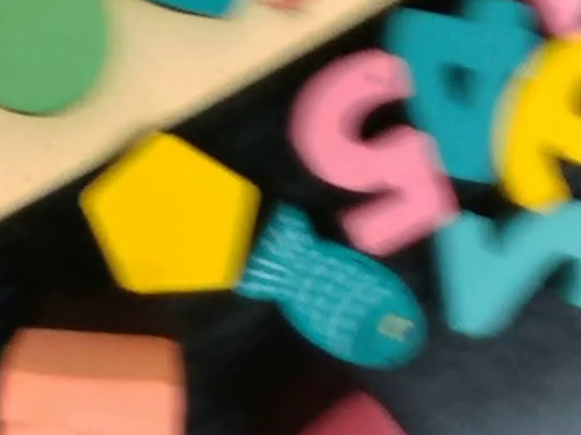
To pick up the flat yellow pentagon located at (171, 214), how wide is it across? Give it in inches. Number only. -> 1.5
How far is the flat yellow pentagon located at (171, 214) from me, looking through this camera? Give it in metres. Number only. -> 0.220
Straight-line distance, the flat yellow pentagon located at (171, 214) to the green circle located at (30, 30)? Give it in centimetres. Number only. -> 5.0
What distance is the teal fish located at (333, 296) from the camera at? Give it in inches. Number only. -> 9.1
